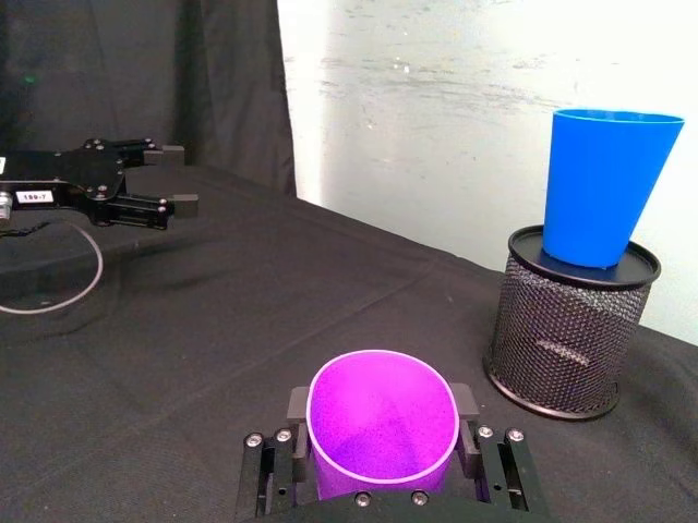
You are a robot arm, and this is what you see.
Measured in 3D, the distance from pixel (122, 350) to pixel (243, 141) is 70 cm.
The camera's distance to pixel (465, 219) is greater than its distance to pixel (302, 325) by 45 cm.
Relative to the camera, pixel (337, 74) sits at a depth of 92 cm.
